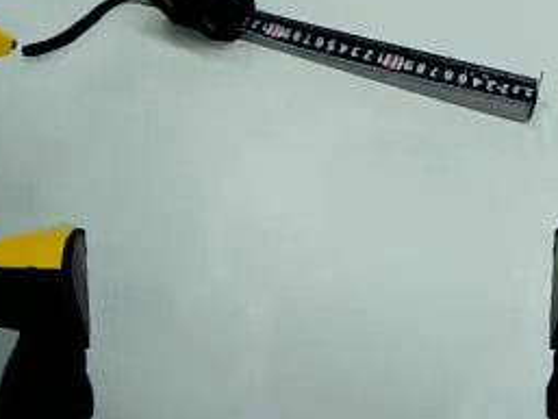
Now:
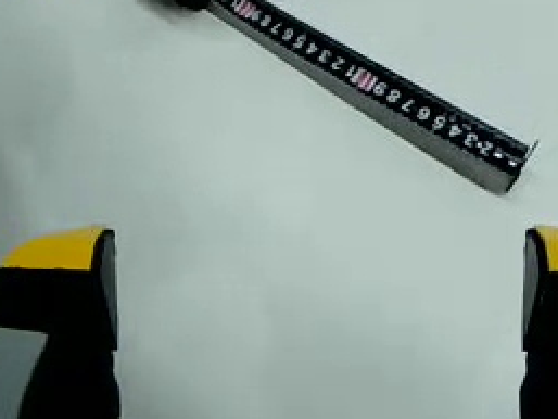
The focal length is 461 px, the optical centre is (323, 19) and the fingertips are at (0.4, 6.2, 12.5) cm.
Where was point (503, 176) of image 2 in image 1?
[523, 106]
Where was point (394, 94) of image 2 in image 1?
[420, 67]
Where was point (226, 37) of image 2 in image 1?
[267, 57]
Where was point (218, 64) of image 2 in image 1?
[265, 79]
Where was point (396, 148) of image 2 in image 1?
[431, 109]
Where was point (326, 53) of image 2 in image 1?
[356, 49]
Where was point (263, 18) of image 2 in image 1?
[294, 34]
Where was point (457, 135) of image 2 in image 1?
[479, 85]
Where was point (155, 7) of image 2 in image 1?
[192, 47]
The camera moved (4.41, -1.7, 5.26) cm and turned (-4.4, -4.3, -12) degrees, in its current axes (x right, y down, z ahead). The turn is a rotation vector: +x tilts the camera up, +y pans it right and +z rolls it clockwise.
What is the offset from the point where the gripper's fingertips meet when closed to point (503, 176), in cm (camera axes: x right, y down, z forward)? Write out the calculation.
In image 1: (523, 106)
Lens distortion: large, but it has little effect on this depth
Without the rotation = (523, 106) rotated by (4.4, 4.3, 12) degrees = (542, 116)
Parallax in y = 116 - 176 = -60 px
Pixels from centre = 116 - 19 = 97 px
Depth = (focal length * move down - pixels from centre * move ahead) / parallax = (461 * (-1.7) - 97 * 5.26) / (-60) = (-783.7 - 510.22) / (-60) = -1293.92 / (-60) = 21.6 cm
Right of the camera: about 9.3 cm
Down from the camera: about 8.1 cm
From the fingertips = (right, down, depth) - fingertips = (9.3, 8.1, 21.6) - (0.4, 6.2, 12.5) = (8.9, 1.9, 9.1) cm
Between the fingers? no
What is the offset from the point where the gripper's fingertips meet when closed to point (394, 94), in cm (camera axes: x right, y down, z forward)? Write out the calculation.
In image 1: (420, 67)
Lens distortion: small
Without the rotation = (420, 67) rotated by (4.4, 4.3, 12) degrees = (447, 55)
Parallax in x = 447 - 394 = 53 px
Pixels from centre = 447 - 323 = 124 px
Depth = (focal length * move right - pixels from centre * move ahead) / parallax = (461 * 4.41 - 124 * 5.26) / 53 = (2033.01 - 652.24) / 53 = 1380.77 / 53 = 26.1 cm
Right of the camera = (x - centre x) * depth / focal length = (394 - 323) * 26.1 / 461 = 4.0 cm
Down from the camera = (y - centre y) * depth / focal length = (94 - 19) * 26.1 / 461 = 4.2 cm
From the fingertips = (right, down, depth) - fingertips = (4.0, 4.2, 26.1) - (0.4, 6.2, 12.5) = (3.6, -2.0, 13.6) cm
Between the fingers? no
